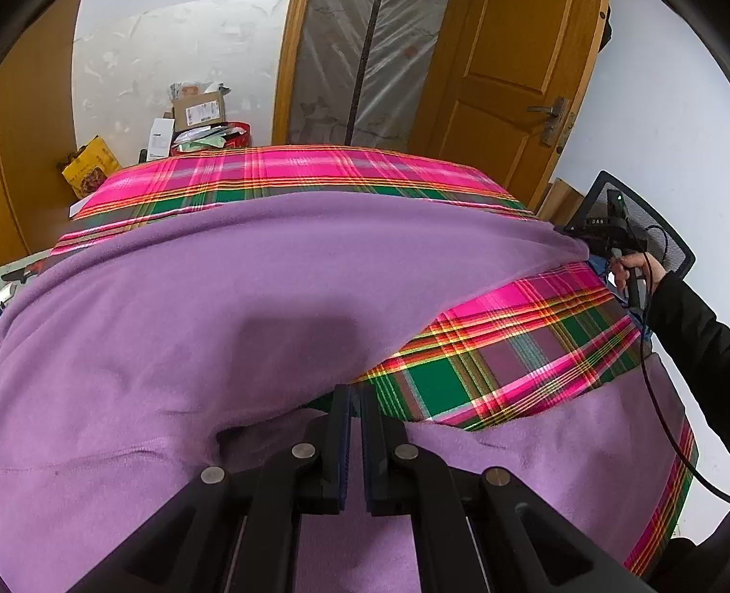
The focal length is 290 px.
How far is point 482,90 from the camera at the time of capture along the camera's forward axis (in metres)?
0.940

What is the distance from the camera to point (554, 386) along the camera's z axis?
0.660 ft

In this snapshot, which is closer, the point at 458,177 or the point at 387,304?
the point at 387,304

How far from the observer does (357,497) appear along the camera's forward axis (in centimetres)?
11.6

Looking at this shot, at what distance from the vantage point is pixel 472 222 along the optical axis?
33.5 centimetres

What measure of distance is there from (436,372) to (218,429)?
0.462 ft

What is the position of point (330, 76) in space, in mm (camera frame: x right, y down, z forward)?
(-168, -1149, 1200)

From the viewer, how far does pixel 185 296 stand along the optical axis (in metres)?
0.186

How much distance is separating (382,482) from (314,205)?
0.850 feet

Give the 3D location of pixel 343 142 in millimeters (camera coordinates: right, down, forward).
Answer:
(-121, -888, 1522)

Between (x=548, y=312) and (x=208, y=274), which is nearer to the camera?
(x=208, y=274)

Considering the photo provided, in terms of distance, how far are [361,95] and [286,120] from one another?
531mm

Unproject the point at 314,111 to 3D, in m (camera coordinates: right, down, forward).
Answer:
(-0.260, -0.990, 1.323)

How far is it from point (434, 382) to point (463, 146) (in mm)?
1268

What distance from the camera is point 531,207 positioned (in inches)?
33.07

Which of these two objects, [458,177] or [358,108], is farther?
[358,108]

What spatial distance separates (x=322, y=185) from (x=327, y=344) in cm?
25.3

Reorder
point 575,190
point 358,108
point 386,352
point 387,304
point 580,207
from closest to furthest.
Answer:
1. point 386,352
2. point 387,304
3. point 580,207
4. point 575,190
5. point 358,108

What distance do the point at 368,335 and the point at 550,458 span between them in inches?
5.89

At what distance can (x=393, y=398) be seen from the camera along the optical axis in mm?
171

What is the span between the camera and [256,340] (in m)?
0.174

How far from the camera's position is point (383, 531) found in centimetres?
10.4

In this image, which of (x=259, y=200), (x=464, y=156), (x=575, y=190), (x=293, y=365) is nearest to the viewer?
(x=293, y=365)
